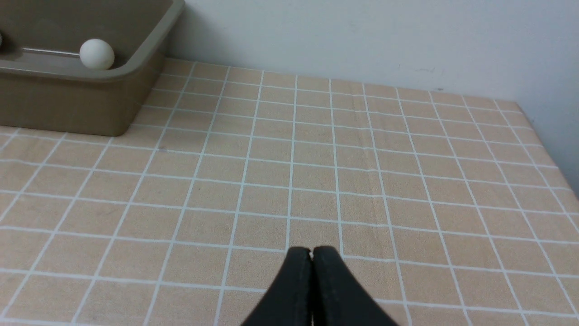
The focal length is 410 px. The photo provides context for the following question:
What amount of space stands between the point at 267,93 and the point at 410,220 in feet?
0.847

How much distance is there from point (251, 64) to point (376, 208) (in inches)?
12.07

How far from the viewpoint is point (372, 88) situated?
1.895 ft

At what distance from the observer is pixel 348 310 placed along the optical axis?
0.081m

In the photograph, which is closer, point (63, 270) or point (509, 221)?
point (63, 270)

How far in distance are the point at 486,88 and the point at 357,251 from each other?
363mm

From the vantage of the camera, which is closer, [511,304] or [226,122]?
[511,304]

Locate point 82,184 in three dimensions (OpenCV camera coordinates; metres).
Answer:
(-0.201, 0.013, 0.383)

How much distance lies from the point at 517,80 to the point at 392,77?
0.556ft

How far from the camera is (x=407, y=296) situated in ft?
1.059

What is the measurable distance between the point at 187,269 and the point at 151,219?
6.5cm

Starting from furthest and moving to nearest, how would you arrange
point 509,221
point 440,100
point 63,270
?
point 440,100 → point 509,221 → point 63,270

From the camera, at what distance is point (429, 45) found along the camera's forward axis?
0.548 meters

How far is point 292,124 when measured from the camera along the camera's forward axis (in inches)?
19.32

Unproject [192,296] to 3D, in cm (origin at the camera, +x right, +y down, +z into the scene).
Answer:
(-7.9, 9.4, 30.5)

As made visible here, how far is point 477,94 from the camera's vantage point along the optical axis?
0.587 meters

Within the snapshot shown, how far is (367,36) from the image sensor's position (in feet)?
1.798

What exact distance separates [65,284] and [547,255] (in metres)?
0.400

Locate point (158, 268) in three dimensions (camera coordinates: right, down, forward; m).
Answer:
(-0.110, 0.076, 0.321)

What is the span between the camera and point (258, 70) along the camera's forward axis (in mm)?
587

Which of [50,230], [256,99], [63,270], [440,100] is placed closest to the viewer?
[63,270]

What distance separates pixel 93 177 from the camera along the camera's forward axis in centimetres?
39.1

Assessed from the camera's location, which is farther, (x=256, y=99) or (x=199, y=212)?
(x=256, y=99)
